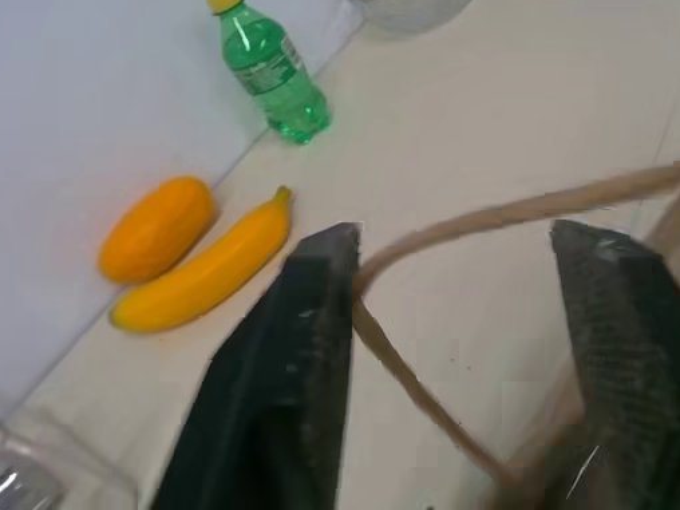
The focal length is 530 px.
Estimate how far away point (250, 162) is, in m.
0.549
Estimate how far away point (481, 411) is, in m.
0.274
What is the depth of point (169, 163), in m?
0.500
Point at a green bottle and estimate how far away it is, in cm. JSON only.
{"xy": [260, 54], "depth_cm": 46.4}
